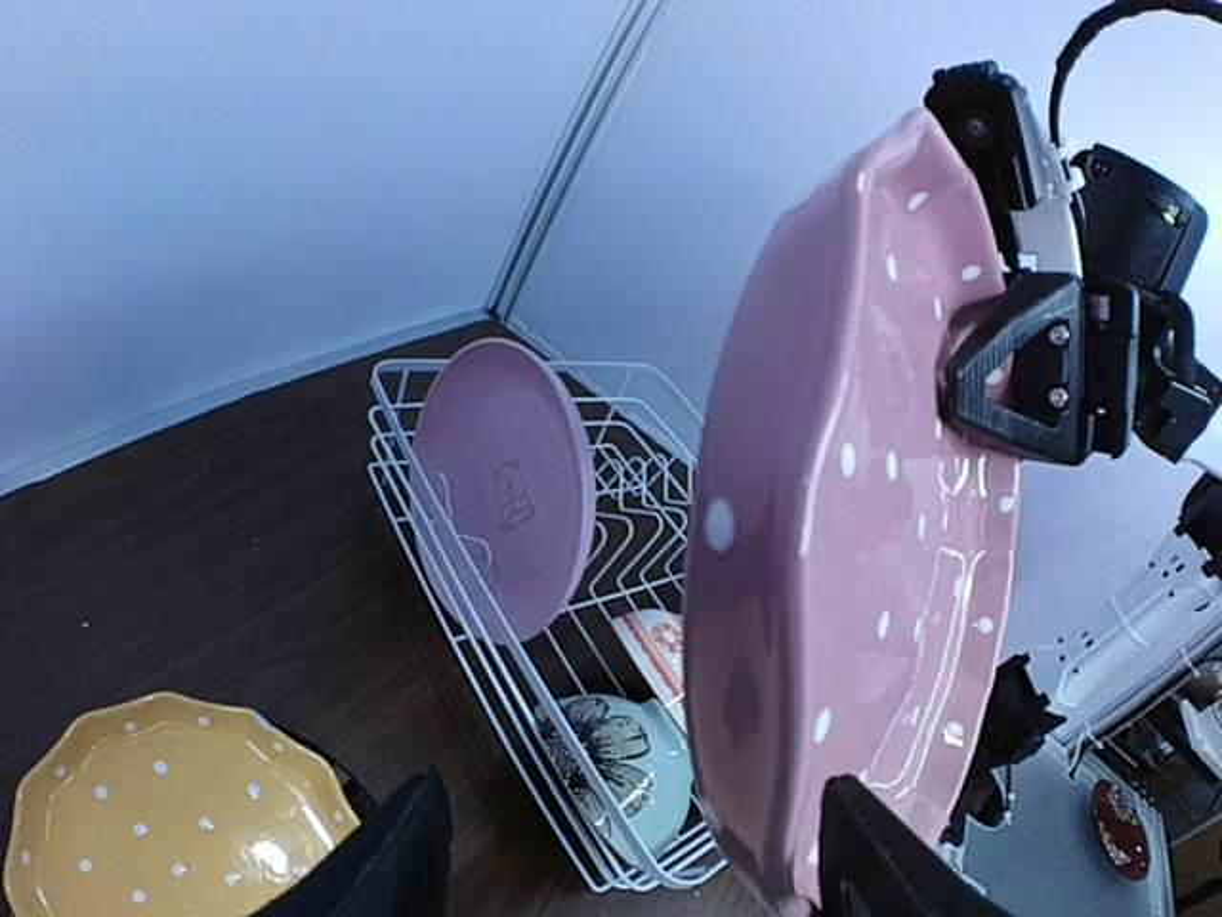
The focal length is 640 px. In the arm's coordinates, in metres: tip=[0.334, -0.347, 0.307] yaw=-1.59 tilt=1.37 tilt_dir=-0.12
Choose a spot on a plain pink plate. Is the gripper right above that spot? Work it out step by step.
Plain pink plate: at (506, 488)
Spot straight below the gripper: (634, 810)
Offset right in the picture ≈ -0.007 m
Offset up in the picture ≈ 0.290 m
Picture right, in the arm's axes = (cos(yaw), sin(yaw)) = (cos(-1.59), sin(-1.59)) = (-0.019, -1.000)
Picture up, in the arm's axes = (-sin(yaw), cos(yaw)) = (1.000, -0.019)
Move = offset right · picture right + offset up · picture up = -0.007 · (-0.019, -1.000) + 0.290 · (1.000, -0.019) = (0.290, 0.001) m
Target = tip + move = (0.334, -0.347) + (0.290, 0.001) = (0.624, -0.346) m
Distance to move = √(0.290² + 0.001²) = 0.290 m
Lined up (within 0.02 m)? 0.290 ≥ 0.02, so no
